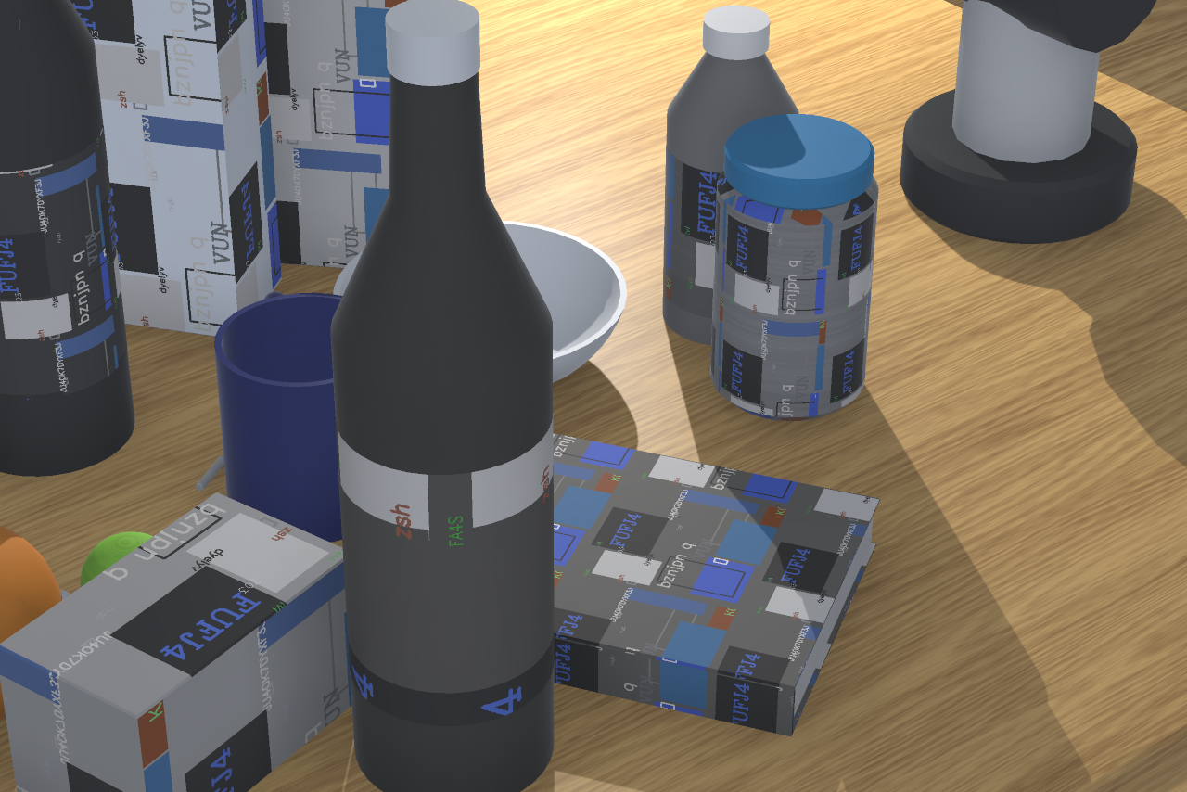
**What distance is the jar seen at 793,266 from the camera at?**
roughly 114.0 cm

**What's the depth of the bottle seen at 445,448 in this frame?**
roughly 88.4 cm

**How far back from the lens is the spot at 925,32?**
roughly 153.6 cm

**How big is the depth gap between the spot at 487,94 and the spot at 359,479?**
roughly 55.9 cm

